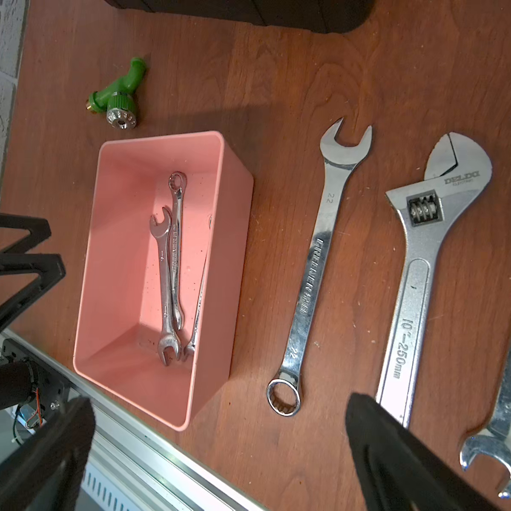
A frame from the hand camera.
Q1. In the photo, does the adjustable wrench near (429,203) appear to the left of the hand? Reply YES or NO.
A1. NO

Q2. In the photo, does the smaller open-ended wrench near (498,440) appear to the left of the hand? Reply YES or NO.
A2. NO

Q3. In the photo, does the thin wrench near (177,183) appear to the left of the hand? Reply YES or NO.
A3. YES

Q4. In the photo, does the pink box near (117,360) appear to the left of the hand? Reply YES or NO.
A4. YES

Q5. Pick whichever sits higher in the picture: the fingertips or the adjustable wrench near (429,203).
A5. the adjustable wrench near (429,203)

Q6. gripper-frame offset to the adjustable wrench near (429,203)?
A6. right by 15.1 centimetres, up by 2.3 centimetres, forward by 14.6 centimetres

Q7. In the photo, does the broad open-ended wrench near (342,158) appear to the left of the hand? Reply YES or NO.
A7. NO

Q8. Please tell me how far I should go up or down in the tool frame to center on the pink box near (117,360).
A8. down by 15.8 centimetres

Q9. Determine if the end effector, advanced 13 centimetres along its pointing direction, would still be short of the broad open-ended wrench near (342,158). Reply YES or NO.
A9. YES

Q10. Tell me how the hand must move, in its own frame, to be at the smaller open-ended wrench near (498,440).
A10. right by 18.4 centimetres, down by 10.5 centimetres, forward by 5.9 centimetres

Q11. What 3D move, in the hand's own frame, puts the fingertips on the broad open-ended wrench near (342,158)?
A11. right by 10.1 centimetres, up by 4.4 centimetres, forward by 20.0 centimetres

